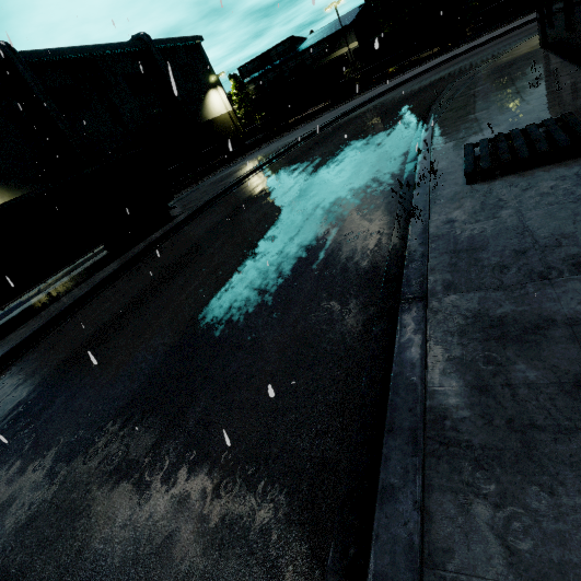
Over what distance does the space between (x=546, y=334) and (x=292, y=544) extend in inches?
112

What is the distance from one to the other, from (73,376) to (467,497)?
7.74m

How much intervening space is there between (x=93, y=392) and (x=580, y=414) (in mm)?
7086

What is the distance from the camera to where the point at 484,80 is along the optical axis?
14029 millimetres

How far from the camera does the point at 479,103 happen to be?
1117 cm

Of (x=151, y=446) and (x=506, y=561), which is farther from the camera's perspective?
(x=151, y=446)

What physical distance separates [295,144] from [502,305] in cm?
2279

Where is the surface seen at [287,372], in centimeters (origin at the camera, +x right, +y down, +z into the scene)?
(-4, 107, 471)

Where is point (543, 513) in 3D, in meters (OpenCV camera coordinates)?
(1.54, 1.35, 2.18)

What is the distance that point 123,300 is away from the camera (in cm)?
1074

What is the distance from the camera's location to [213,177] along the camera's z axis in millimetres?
28647

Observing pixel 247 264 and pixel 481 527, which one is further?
pixel 247 264

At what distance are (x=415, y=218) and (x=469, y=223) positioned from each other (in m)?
0.84

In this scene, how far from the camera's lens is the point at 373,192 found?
9.19 metres

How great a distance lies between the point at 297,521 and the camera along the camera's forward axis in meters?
3.09

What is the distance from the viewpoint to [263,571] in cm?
289

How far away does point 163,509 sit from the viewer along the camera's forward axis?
12.5 ft

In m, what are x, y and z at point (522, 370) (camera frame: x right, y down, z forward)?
(1.97, 0.67, 2.97)

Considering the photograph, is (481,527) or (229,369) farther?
(229,369)

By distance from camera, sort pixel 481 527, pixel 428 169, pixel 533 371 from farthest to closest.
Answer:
1. pixel 428 169
2. pixel 533 371
3. pixel 481 527

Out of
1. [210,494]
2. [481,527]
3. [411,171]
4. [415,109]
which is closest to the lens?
[481,527]

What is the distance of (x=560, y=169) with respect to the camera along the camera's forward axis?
542 centimetres

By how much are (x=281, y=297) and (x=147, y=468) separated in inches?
131
